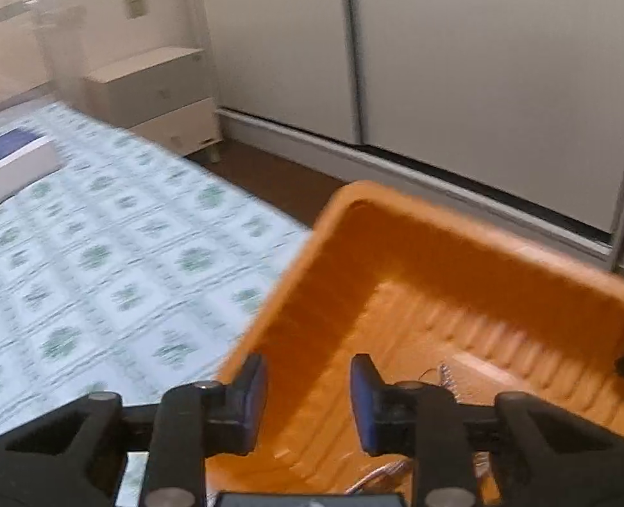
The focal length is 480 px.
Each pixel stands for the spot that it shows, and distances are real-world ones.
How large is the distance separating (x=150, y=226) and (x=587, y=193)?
0.97m

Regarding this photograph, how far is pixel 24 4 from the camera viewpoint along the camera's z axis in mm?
1288

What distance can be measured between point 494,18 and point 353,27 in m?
0.46

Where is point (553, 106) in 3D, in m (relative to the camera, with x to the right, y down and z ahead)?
(0.554, -0.336, 0.958)

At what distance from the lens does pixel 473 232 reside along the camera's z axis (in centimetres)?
24.8

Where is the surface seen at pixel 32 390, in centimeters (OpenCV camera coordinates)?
(-24.6, 12.1, 35.7)

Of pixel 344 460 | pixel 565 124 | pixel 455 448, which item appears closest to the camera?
pixel 455 448

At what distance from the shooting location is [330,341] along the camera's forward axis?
12.17 inches

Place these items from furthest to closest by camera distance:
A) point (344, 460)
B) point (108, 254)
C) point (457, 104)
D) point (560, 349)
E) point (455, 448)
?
point (457, 104) → point (108, 254) → point (344, 460) → point (560, 349) → point (455, 448)

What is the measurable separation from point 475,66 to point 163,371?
102.8cm

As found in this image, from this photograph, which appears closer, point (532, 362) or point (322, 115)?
point (532, 362)

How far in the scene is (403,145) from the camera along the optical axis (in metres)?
1.38

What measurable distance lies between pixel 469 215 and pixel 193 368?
1.06 meters

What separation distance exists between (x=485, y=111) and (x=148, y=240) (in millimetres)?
920

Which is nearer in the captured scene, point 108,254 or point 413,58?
point 108,254

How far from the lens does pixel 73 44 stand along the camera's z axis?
1497mm

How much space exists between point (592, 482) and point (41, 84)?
182.1cm

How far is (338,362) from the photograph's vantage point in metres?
0.31

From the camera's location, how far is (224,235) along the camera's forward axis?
522 millimetres

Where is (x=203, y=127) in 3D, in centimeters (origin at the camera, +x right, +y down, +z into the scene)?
(-40.5, -47.1, 171.5)

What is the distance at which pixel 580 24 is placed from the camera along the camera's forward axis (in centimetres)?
80.3

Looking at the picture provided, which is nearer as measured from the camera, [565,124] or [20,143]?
[20,143]

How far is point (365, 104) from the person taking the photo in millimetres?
1408
